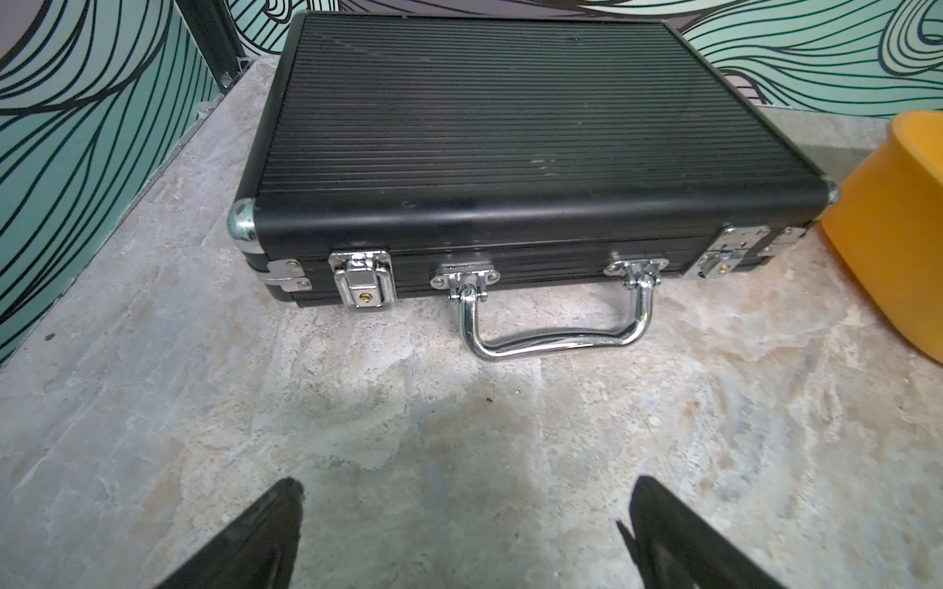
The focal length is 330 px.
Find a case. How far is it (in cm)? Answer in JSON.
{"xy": [510, 128], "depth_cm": 17.9}
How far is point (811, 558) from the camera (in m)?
0.141
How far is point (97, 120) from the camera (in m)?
0.250
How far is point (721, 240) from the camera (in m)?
0.174
